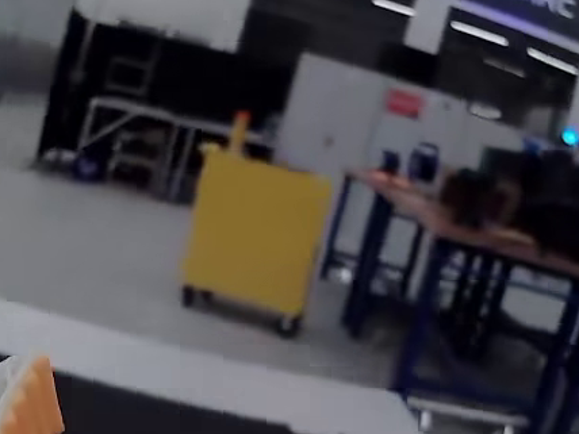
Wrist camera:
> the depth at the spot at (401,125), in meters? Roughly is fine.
It's 7.5 m away.
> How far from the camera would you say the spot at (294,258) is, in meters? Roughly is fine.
It's about 5.1 m away.
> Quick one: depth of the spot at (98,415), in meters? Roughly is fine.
The camera is 0.9 m from the spot at (98,415).
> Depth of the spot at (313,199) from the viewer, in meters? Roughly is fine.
The depth is 5.0 m.
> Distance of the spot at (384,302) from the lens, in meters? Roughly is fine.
The depth is 6.3 m.
